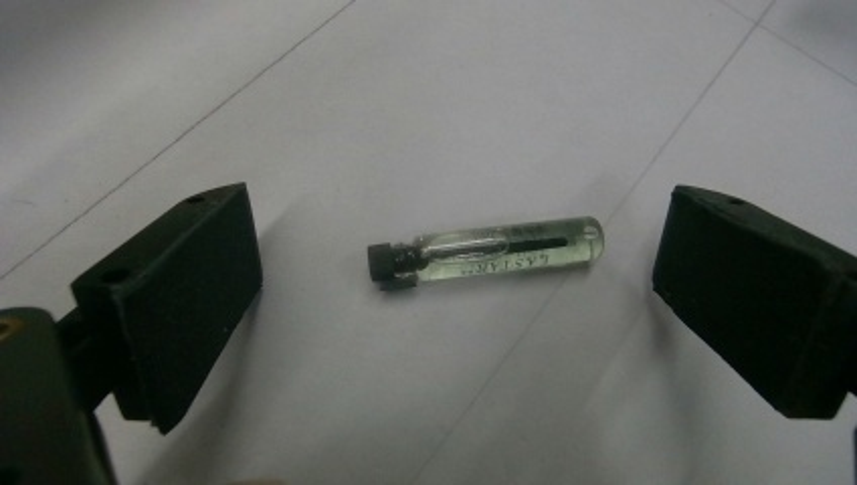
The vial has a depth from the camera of 4 in.
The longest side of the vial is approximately 2 in.
